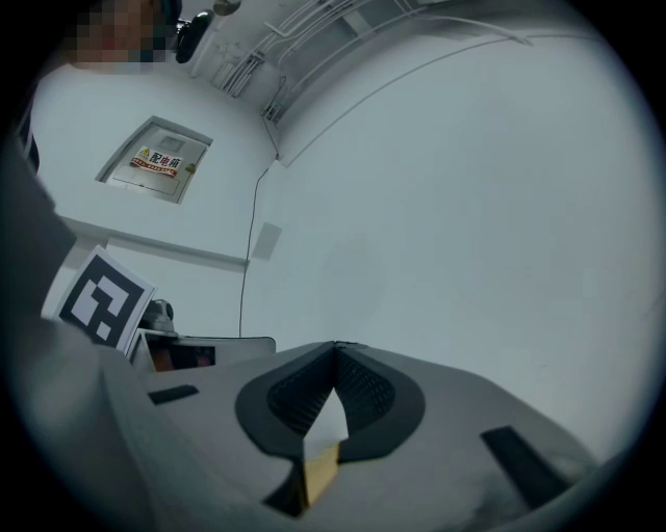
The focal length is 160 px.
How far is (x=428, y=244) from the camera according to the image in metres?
0.324

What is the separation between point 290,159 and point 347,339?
103.6 cm

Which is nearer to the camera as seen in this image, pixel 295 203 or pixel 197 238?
pixel 197 238

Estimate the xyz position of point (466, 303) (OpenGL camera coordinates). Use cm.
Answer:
(26.4, -8.1, -25.2)

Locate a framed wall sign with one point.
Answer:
(156,161)

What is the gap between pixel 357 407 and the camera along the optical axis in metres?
0.072

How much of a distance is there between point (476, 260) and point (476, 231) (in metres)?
0.062

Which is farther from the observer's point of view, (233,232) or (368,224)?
(233,232)

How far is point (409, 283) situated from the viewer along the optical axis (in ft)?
1.111

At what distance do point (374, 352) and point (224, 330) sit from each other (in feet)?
2.483

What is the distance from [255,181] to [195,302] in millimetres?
743

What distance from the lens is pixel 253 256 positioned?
726 mm

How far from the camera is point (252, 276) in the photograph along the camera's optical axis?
28.58 inches

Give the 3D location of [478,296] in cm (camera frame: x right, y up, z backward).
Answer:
(28.2, -6.5, -24.0)

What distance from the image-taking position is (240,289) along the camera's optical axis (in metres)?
0.697

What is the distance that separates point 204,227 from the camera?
0.571m

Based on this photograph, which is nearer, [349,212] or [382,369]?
[382,369]

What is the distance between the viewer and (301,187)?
2.363 ft
